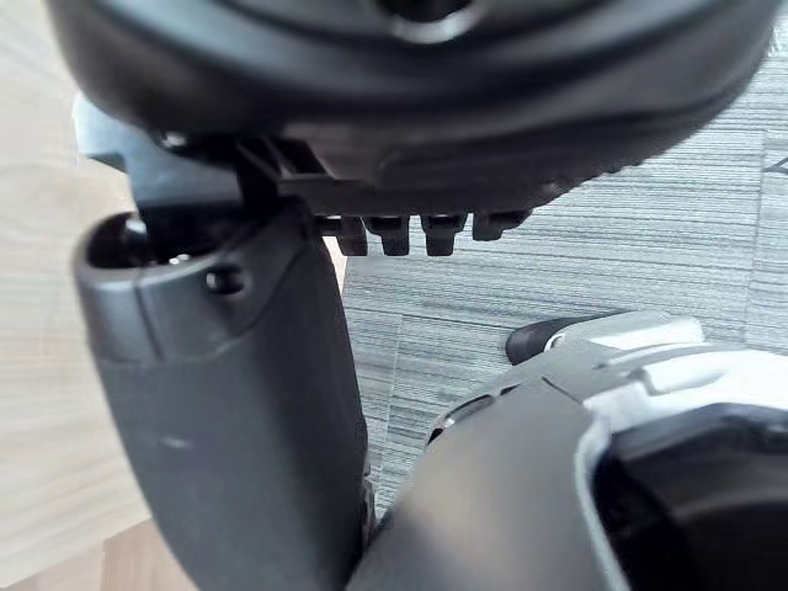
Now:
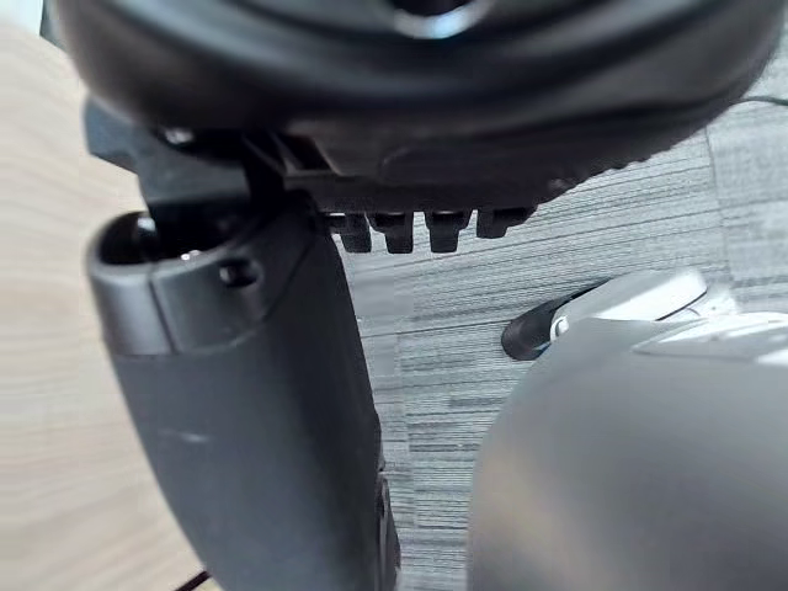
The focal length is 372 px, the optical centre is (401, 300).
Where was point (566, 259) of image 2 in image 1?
[592, 282]
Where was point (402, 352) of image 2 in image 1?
[402, 334]
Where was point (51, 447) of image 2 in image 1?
[46, 358]
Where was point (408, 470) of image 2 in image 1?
[380, 449]
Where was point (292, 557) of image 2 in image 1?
moved
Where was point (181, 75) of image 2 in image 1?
on the gripper
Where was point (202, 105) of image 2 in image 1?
on the gripper
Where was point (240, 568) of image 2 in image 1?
moved
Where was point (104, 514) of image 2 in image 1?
[86, 438]
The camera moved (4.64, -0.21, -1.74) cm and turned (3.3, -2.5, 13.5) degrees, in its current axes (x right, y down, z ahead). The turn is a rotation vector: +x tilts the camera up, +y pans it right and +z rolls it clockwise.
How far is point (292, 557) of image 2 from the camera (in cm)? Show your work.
Same point in image 1: it moved, so can't triangulate
Depth by eye: about 6.8 cm
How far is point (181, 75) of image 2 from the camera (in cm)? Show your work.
Same point in image 1: it moves with the camera, so can't triangulate
Depth by eye: about 4.5 cm
